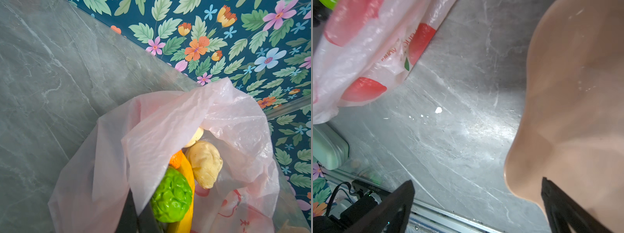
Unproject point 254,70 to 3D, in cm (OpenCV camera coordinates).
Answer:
(37.3, -16.6, 55.3)

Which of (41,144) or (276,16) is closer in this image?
(41,144)

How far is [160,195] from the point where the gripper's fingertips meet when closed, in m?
0.052

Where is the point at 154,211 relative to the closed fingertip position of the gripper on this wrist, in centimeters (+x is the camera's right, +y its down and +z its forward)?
(1.2, 4.0, 4.1)

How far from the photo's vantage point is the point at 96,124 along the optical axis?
0.204 metres

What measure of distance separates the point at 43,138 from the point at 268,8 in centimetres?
58.3

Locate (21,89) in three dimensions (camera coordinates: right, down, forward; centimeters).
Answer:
(-18.5, -3.5, 15.8)

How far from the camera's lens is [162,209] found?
0.132 m

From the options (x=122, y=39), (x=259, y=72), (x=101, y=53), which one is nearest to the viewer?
(x=101, y=53)

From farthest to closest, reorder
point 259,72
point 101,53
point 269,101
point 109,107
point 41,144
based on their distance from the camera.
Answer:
point 269,101 → point 259,72 → point 101,53 → point 109,107 → point 41,144

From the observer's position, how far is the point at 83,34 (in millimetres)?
273

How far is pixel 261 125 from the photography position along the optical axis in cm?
22.5

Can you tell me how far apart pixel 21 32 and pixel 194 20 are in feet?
1.338

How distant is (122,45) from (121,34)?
0.075 meters

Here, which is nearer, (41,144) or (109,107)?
(41,144)

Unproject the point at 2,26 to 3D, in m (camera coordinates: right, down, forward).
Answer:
(-0.240, -0.133, 0.175)

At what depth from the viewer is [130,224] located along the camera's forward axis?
6.0cm

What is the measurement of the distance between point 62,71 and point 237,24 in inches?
18.89

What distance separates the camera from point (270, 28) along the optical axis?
0.435m

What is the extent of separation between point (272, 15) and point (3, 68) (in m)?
0.617

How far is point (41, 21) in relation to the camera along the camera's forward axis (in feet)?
0.729

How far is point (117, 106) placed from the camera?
0.805ft

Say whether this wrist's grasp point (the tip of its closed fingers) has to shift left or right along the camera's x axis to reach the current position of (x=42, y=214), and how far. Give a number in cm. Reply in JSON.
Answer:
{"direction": "left", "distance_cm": 10.9}

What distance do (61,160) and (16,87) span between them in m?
0.113

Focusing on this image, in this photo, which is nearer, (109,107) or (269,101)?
(109,107)

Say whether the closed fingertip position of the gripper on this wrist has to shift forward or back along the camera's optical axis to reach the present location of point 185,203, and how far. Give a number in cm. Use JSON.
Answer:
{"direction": "forward", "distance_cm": 4.9}

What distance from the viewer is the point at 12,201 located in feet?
0.375
